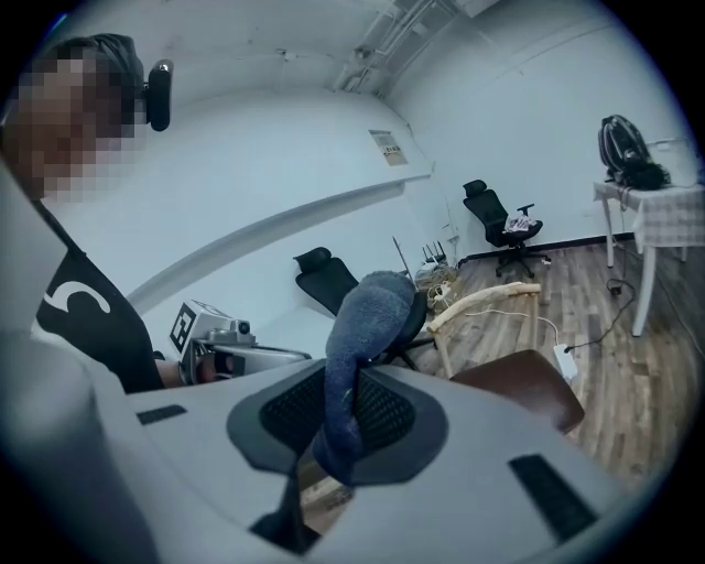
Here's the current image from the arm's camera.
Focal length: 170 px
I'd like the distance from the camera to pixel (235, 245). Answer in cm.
roughly 114.3 cm
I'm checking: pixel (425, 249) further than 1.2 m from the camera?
yes
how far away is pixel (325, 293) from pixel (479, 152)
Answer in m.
roughly 2.524 m
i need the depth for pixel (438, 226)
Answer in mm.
roughly 2134 mm
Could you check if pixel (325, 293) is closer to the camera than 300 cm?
yes
